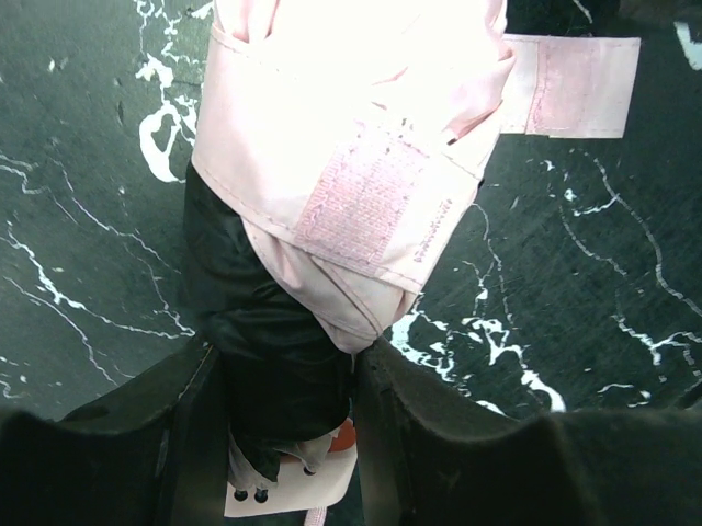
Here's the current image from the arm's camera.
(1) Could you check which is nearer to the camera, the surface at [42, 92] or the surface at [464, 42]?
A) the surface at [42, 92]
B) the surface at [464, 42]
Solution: B) the surface at [464, 42]
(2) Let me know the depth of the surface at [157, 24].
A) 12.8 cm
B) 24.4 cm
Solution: A) 12.8 cm
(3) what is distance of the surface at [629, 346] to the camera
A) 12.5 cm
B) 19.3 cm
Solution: B) 19.3 cm
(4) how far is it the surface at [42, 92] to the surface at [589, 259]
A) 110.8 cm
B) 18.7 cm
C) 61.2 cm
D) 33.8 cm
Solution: B) 18.7 cm
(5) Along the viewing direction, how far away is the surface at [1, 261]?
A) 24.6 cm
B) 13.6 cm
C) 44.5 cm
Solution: B) 13.6 cm
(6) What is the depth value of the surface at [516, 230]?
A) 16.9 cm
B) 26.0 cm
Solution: A) 16.9 cm
